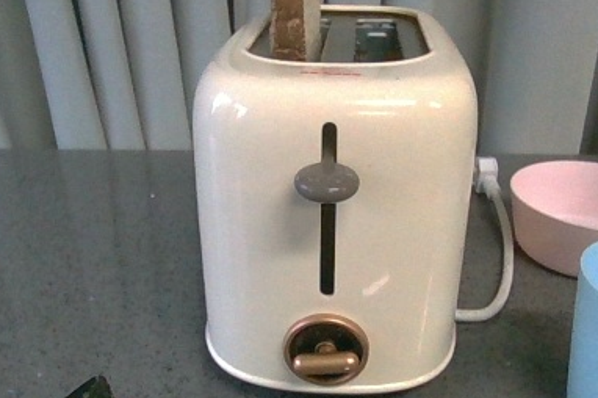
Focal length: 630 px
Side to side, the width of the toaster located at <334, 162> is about 11.7cm.
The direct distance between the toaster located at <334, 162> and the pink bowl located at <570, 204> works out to 31.5cm.
